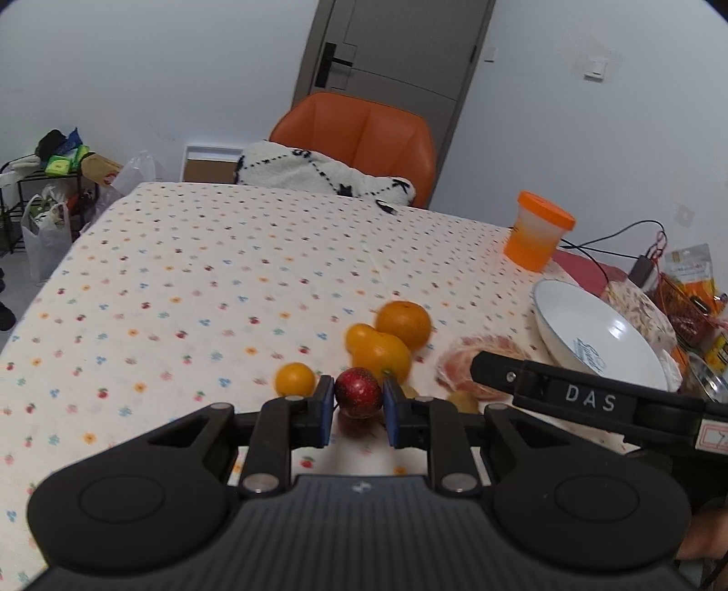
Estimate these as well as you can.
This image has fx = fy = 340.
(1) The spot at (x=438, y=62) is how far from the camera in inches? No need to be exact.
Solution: 55 inches
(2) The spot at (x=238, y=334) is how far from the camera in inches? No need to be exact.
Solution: 9 inches
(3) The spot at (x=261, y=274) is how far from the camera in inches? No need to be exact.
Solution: 12 inches
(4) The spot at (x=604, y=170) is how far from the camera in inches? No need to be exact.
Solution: 33 inches
